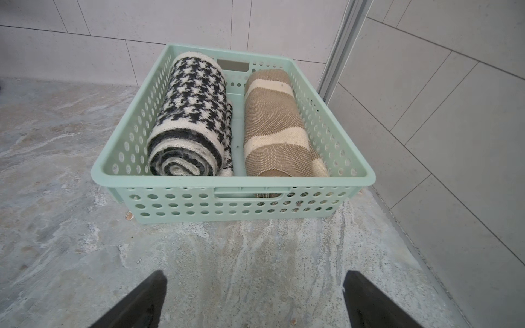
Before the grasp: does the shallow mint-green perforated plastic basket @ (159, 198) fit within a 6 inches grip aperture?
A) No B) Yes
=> A
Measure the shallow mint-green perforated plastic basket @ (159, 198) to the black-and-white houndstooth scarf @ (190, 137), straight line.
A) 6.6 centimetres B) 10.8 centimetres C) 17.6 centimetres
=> A
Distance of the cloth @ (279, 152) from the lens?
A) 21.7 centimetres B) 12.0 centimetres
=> A
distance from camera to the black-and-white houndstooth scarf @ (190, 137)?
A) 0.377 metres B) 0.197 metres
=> B
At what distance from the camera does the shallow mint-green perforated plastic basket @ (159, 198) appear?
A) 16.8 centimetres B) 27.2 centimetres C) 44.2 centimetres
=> A
